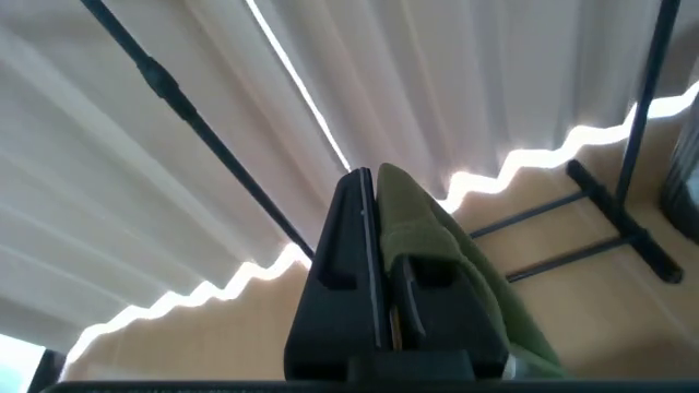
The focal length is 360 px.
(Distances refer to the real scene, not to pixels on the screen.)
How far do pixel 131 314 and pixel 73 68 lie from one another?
3.360 feet

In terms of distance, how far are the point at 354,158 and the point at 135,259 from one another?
2.523 ft

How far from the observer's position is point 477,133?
979 millimetres

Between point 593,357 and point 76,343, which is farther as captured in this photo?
point 76,343

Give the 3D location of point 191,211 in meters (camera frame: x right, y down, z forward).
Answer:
(-0.436, 0.034, 0.990)

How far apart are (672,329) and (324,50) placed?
97.0 cm

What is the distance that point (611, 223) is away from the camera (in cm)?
94.8

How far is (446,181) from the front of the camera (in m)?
1.091

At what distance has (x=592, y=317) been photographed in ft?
2.759

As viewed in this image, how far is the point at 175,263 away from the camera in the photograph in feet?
3.759

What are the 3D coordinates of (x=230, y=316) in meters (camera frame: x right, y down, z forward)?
(-0.394, 0.396, 1.197)

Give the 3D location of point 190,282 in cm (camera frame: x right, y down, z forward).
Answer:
(-54.6, 29.0, 123.1)

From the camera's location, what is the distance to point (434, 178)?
106.3 cm

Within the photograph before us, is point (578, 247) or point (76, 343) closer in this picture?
point (578, 247)

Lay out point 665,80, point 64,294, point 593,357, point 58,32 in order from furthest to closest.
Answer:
point 64,294, point 665,80, point 593,357, point 58,32

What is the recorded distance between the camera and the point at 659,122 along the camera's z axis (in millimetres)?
1023

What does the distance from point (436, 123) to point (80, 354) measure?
1597mm

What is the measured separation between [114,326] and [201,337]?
18.79 inches

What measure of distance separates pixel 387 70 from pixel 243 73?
31.8cm

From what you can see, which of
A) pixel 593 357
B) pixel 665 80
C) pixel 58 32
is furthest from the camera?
pixel 665 80

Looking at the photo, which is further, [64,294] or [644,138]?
[64,294]

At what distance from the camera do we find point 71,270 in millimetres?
1118

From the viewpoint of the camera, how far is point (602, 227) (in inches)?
37.40
